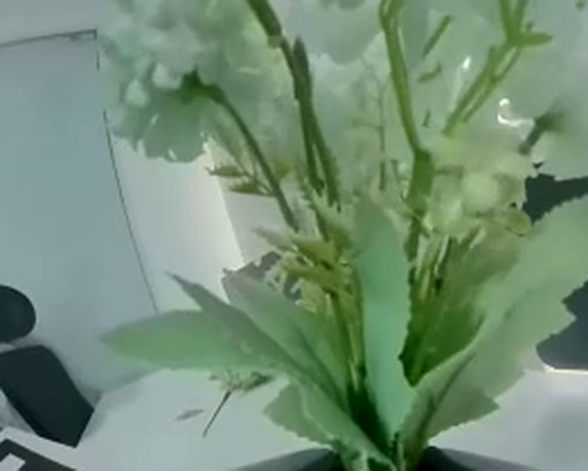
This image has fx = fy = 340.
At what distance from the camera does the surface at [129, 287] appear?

Approximately 143.6 cm.

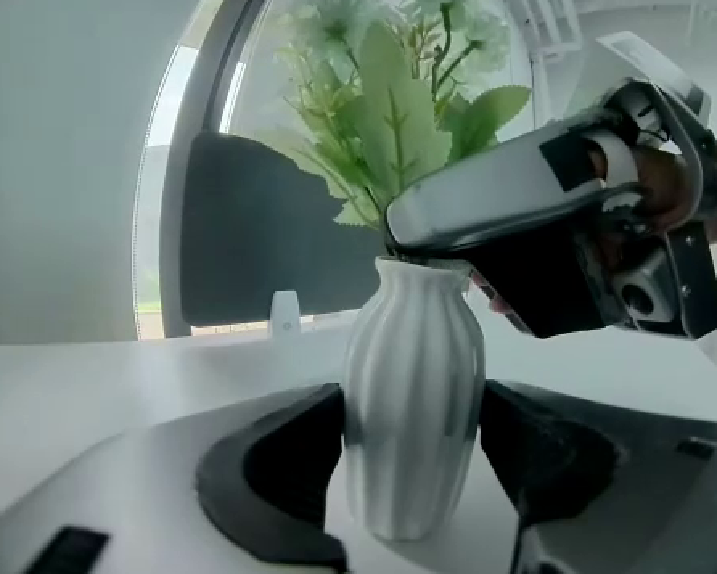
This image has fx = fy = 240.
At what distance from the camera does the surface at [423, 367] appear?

Approximately 6.9 cm.

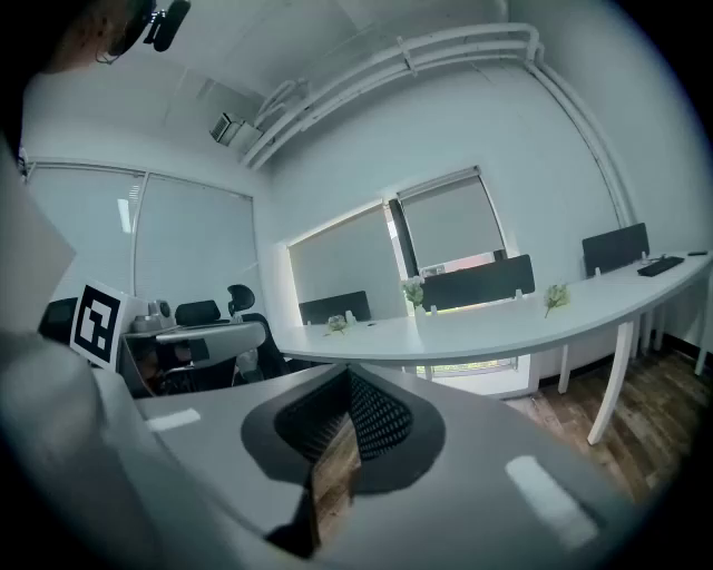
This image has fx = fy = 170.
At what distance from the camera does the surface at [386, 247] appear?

Approximately 139.2 cm.

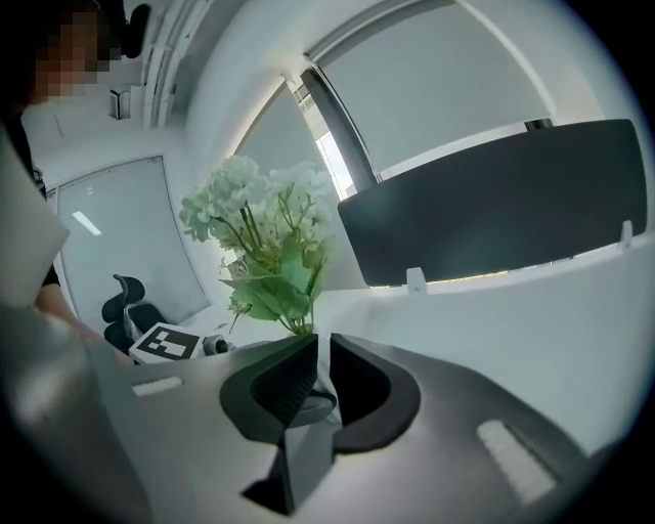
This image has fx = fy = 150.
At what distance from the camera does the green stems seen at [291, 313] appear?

Approximately 12.3 cm.

